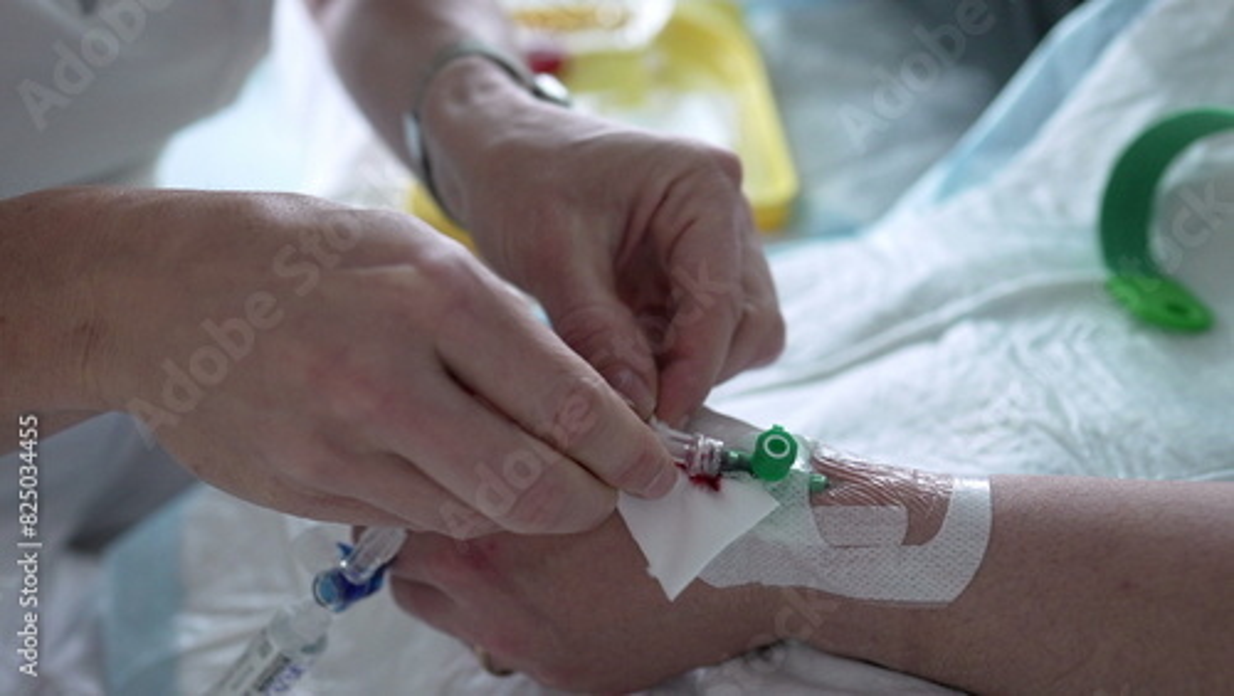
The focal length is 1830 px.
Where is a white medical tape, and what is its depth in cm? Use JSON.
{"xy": [860, 563], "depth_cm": 48.3}
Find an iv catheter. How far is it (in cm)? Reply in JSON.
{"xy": [736, 460], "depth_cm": 48.6}
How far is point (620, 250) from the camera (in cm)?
55.3
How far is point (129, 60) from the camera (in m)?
0.574
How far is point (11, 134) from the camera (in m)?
0.541
